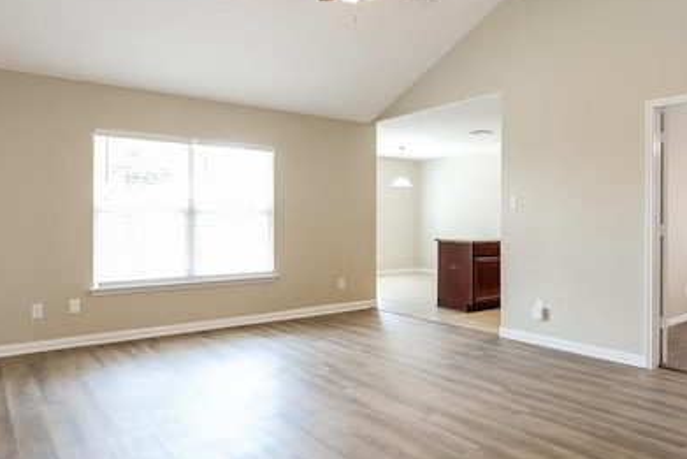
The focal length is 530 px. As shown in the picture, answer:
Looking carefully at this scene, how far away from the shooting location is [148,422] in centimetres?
339

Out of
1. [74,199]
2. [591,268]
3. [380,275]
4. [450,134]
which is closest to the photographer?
[591,268]

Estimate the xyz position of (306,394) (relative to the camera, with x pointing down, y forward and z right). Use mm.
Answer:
(1136, 3744, -233)

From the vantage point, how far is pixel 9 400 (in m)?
3.91

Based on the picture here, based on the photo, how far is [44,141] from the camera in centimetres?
524

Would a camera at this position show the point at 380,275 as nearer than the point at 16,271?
No

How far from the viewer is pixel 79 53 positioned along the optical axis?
4.95 metres

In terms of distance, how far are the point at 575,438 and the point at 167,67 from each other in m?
4.76

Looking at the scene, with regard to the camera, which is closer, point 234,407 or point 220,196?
point 234,407

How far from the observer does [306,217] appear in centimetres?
677

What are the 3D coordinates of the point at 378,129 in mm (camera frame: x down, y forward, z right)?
(-1492, 7744, 548)

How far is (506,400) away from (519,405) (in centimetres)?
11

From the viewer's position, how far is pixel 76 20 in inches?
179

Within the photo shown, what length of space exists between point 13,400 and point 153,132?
2831 mm

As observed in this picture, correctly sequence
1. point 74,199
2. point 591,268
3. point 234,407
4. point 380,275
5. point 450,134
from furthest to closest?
point 380,275, point 450,134, point 74,199, point 591,268, point 234,407

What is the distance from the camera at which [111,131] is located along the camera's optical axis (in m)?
5.52

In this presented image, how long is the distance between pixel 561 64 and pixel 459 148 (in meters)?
5.15

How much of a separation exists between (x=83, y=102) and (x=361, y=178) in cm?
331

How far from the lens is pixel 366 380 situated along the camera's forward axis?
157 inches

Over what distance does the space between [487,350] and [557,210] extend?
146 centimetres

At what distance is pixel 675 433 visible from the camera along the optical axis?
2.81m

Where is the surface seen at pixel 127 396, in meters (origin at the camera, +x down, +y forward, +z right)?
(1.14, 3.90, -1.45)

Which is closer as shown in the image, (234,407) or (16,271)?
(234,407)
